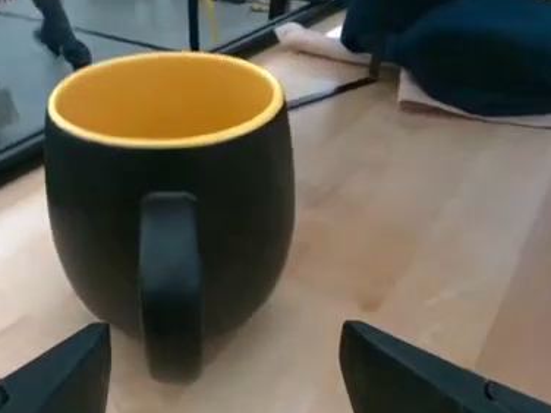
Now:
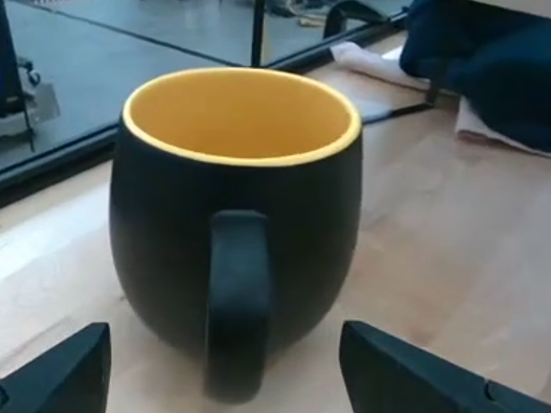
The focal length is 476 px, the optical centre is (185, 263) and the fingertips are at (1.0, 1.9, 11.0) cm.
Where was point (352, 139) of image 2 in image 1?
[275, 113]
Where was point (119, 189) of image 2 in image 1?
[52, 183]
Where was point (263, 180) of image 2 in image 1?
[189, 160]
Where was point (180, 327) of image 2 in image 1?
[128, 316]
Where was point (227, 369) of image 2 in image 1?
[163, 351]
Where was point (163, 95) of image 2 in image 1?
[88, 85]
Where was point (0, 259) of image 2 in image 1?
out of view
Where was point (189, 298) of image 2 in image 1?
[131, 285]
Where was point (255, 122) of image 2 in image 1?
[186, 105]
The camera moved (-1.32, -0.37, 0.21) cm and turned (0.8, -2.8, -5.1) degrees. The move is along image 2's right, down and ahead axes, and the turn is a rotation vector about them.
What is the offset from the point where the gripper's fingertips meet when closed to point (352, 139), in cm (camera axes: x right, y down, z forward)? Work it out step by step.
Match in image 1: (275, 113)
Lens distortion: small
Corrected for the turn = (275, 113) rotated by (-0.8, 2.8, 5.1) degrees = (312, 128)
Shift in x = 312 - 352 = -40 px
Pixels from centre = 312 - 185 = 127 px
Depth = (focal length * move right - pixels from centre * move ahead) / shift = (476 * (-1.32) - 127 * 0.21) / (-40) = (-628.32 - 26.67) / (-40) = -654.99 / (-40) = 16.4 cm
Right of the camera = (x - centre x) * depth / focal length = (352 - 185) * 16.4 / 476 = 5.8 cm
Down from the camera = (y - centre y) * depth / focal length = (139 - 263) * 16.4 / 476 = -4.3 cm
From the fingertips = (right, down, depth) - fingertips = (5.8, -4.3, 16.4) - (1.0, 1.9, 11.0) = (4.8, -6.2, 5.4) cm
Between the fingers? no
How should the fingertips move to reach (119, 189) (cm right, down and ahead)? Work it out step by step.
Match in image 1: (52, 183)
Lens distortion: small
Corrected for the turn = (52, 183) rotated by (-0.8, 2.8, 5.1) degrees = (84, 180)
Shift in x = 84 - 119 = -35 px
Pixels from centre = 84 - 185 = -101 px
Depth = (focal length * move right - pixels from centre * move ahead) / shift = (476 * (-1.32) - (-101) * 0.21) / (-35) = (-628.32 - (-21.21)) / (-35) = -607.11 / (-35) = 17.3 cm
Right of the camera = (x - centre x) * depth / focal length = (119 - 185) * 17.3 / 476 = -2.4 cm
Down from the camera = (y - centre y) * depth / focal length = (189 - 263) * 17.3 / 476 = -2.7 cm
From the fingertips = (right, down, depth) - fingertips = (-2.4, -2.7, 17.3) - (1.0, 1.9, 11.0) = (-3.4, -4.6, 6.3) cm
Between the fingers? no
